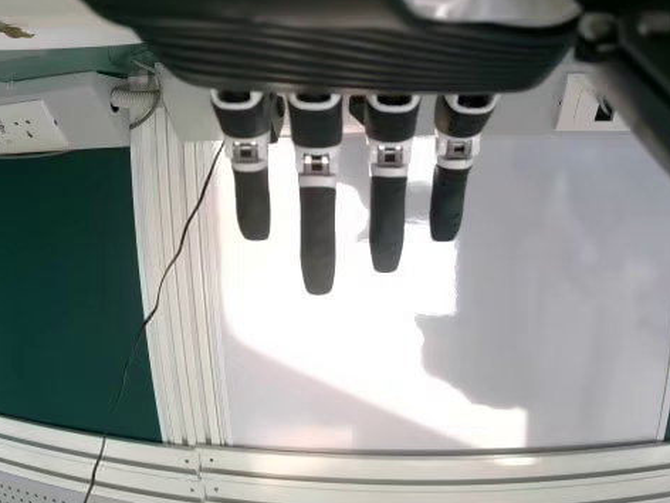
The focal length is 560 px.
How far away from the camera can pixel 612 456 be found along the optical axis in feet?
2.250

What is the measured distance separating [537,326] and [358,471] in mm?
310

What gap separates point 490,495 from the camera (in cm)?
71.4

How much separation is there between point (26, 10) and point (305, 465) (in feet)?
2.120

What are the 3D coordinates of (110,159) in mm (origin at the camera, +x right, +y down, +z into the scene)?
(-288, -113, 668)

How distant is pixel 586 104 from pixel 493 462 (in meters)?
0.480

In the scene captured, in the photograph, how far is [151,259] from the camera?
69.2 cm

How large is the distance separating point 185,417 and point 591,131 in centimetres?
64.7

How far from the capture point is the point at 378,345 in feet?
2.263

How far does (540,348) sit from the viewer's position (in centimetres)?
67.1

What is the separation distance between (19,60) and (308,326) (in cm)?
46.5

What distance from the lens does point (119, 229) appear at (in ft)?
2.257

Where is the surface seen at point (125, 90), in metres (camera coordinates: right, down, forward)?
(-0.244, -0.183, 0.596)

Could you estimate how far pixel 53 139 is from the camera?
2.059 ft

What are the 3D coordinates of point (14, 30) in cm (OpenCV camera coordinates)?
(-21.4, -14.1, 31.2)

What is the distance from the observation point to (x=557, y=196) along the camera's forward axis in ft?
2.052

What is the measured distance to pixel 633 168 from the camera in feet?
1.994

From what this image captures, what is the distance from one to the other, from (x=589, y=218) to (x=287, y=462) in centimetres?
51.2
